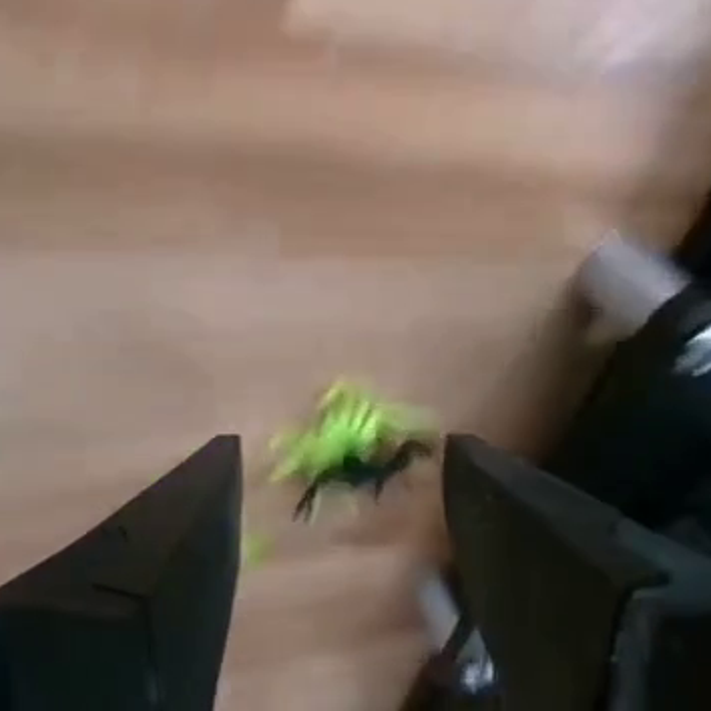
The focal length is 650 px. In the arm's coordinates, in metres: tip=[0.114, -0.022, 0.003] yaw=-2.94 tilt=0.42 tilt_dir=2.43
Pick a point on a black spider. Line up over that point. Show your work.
Black spider: at (362, 472)
Spot straight below the gripper: (324, 392)
Offset right in the image ≈ 0.009 m
Offset up in the image ≈ -0.024 m
Image right, in the arm's axes = (cos(yaw), sin(yaw)) = (cos(-2.94), sin(-2.94)) = (-0.980, -0.200)
Image up, in the arm's axes = (-sin(yaw), cos(yaw)) = (0.200, -0.980)
Move = offset right × image right + offset up × image up = 0.009 × (-0.980, -0.200) + (-0.024) × (0.200, -0.980) = (-0.014, 0.022) m
Target = tip + move = (0.114, -0.022) + (-0.014, 0.022) = (0.100, 0.000) m
Distance to move = √((-0.014)² + 0.022²) = 0.026 m
Lined up before moving (within 0.02 m)? 0.026 ≥ 0.02, so no
